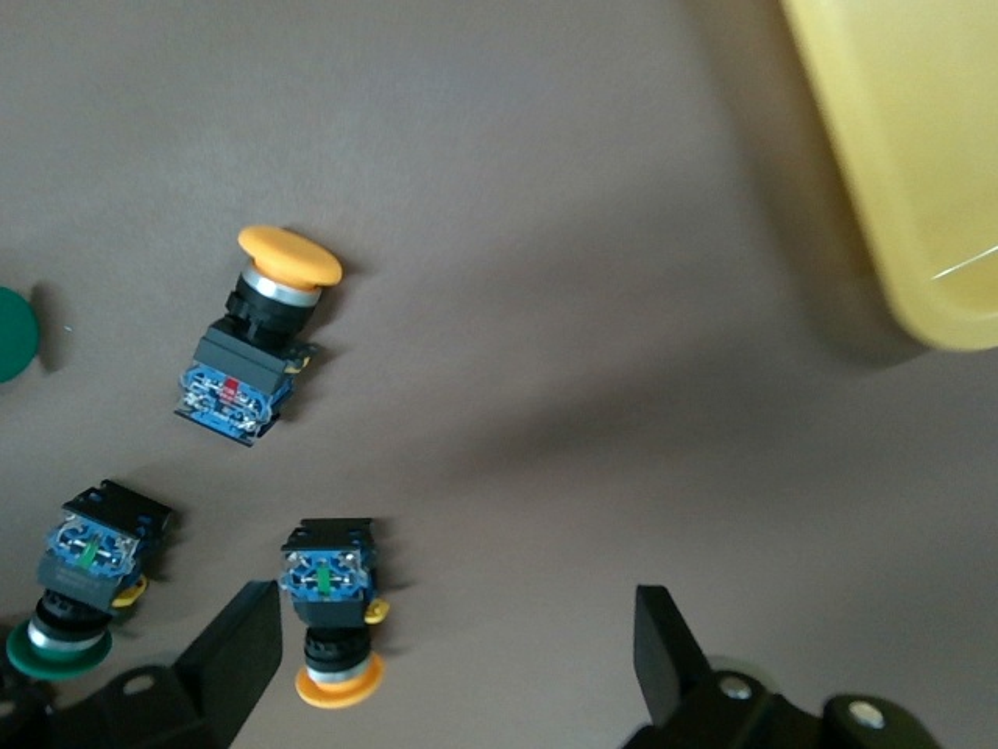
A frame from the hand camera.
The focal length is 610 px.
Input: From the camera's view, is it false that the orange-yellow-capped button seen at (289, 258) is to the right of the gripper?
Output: yes
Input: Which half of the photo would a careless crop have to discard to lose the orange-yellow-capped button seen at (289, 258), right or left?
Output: left
